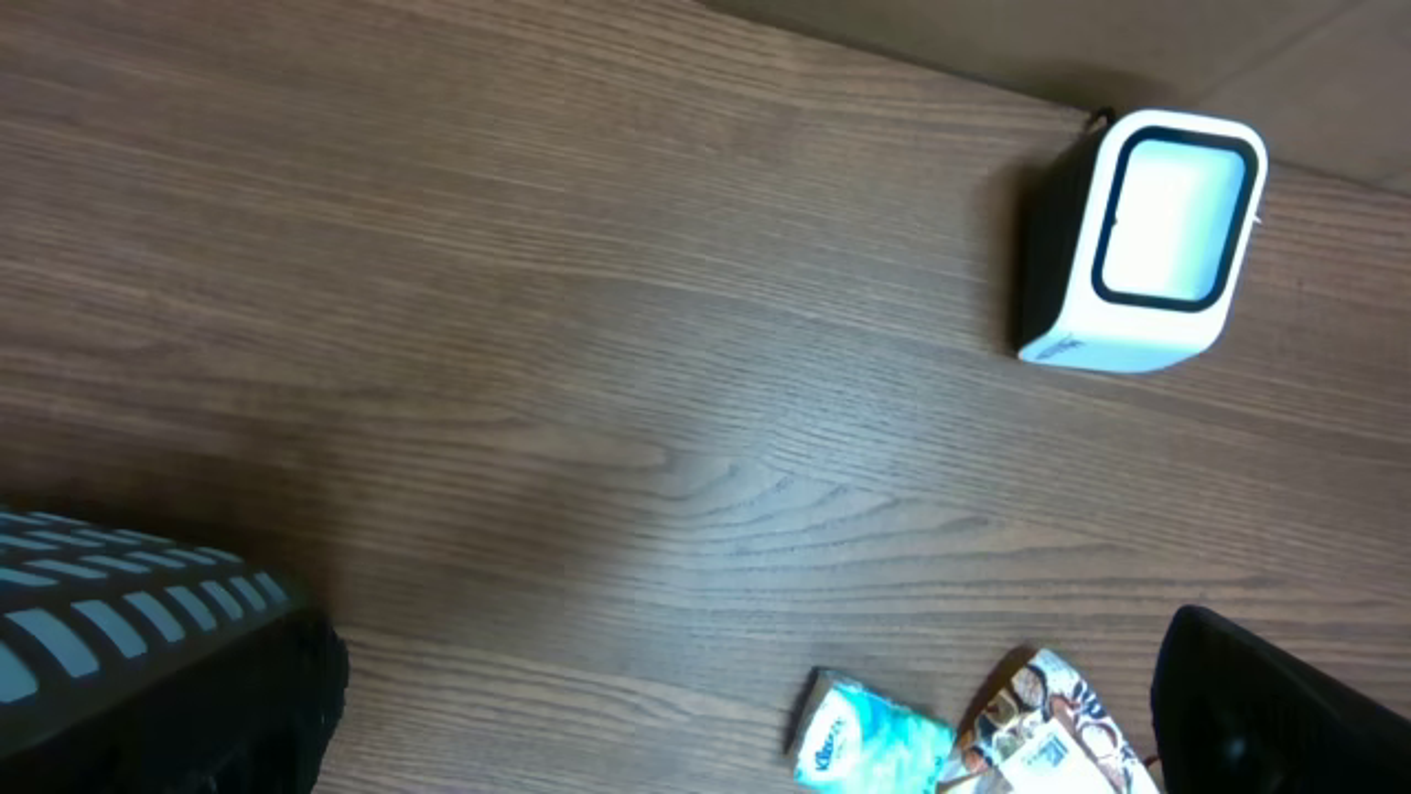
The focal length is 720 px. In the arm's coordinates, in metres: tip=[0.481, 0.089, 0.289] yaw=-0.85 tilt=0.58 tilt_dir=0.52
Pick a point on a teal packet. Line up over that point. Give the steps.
Teal packet: at (869, 748)
Spot straight below the gripper: (635, 520)
Offset right in the image ≈ 0.118 m
Offset up in the image ≈ -0.112 m
Image right, in the arm's axes = (cos(yaw), sin(yaw)) = (cos(-0.85), sin(-0.85)) = (0.660, -0.751)
Image up, in the arm's axes = (-sin(yaw), cos(yaw)) = (0.751, 0.660)
Move = offset right · image right + offset up · image up = 0.118 · (0.660, -0.751) + (-0.112) · (0.751, 0.660) = (-0.006, -0.163) m
Goal = tip + move = (0.481, 0.089) + (-0.006, -0.163) = (0.475, -0.074) m
Length of the move = √((-0.006)² + (-0.163)²) = 0.163 m
Lined up before the move (within 0.02 m)? 0.163 ≥ 0.02, so no
